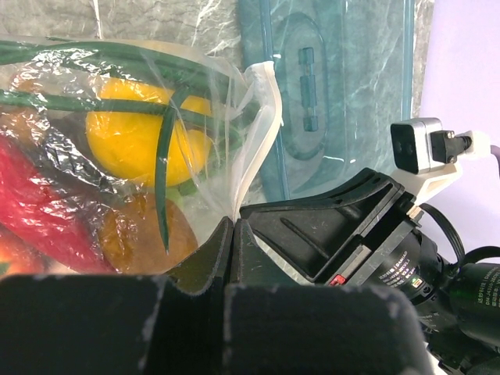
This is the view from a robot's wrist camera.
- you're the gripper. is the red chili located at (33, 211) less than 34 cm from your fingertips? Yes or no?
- Yes
